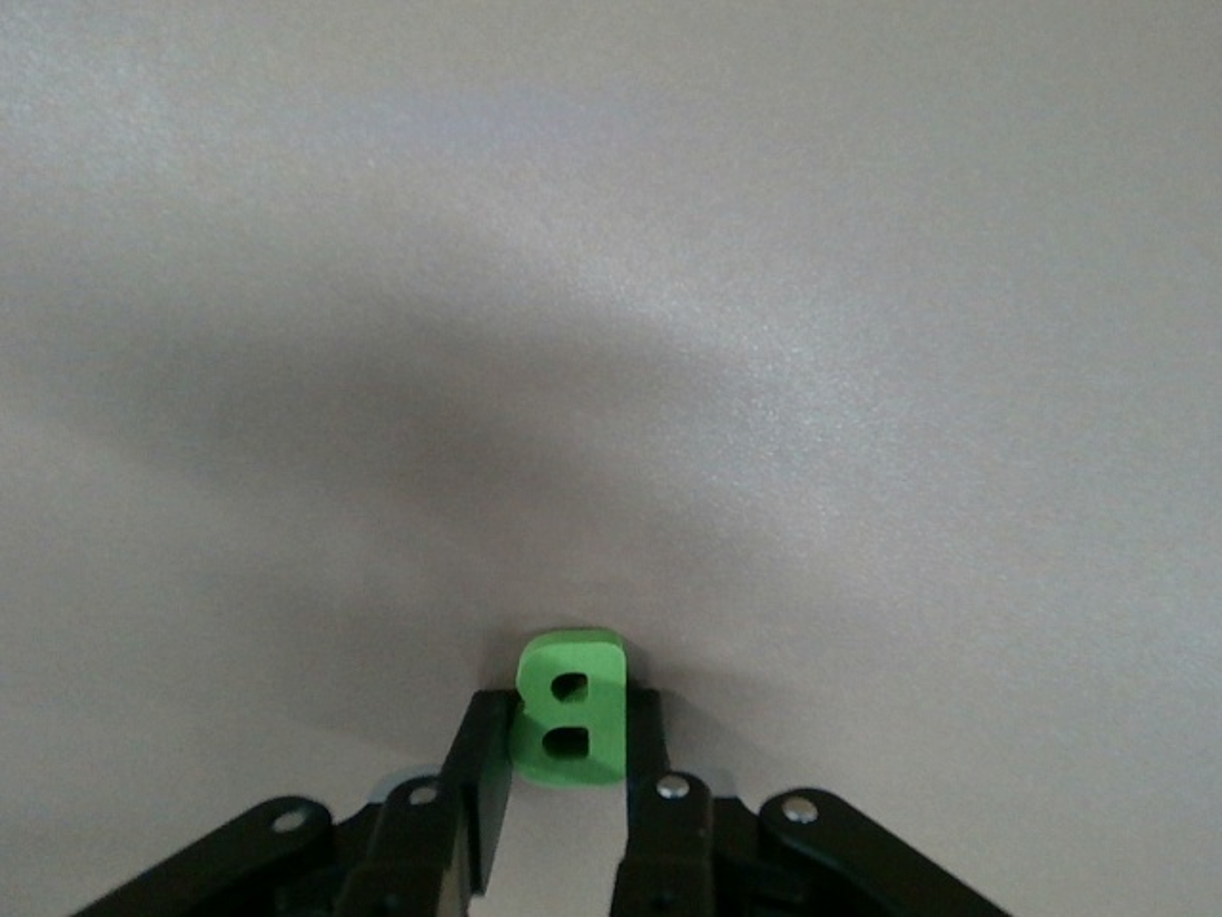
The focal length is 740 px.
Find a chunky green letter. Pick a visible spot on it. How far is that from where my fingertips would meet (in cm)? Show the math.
Where the fingertips would meet: pixel (566, 730), depth ~ 16.4 cm
Chunky green letter: pixel (569, 725), depth ~ 14.6 cm
Ahead = object depth - fingertip depth = 14.6 - 16.4 = -1.8 cm
Right of the fingertips ~ 0.2 cm
Down from the fingertips ~ -0.8 cm
Distance = sqrt(ahead**2 + right**2 + down**2) = sqrt((-1.8)**2 + 0.2**2 + (-0.8)**2) = 2.0 cm
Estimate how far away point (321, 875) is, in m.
0.105
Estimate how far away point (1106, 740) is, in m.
0.164
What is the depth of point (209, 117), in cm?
14.0
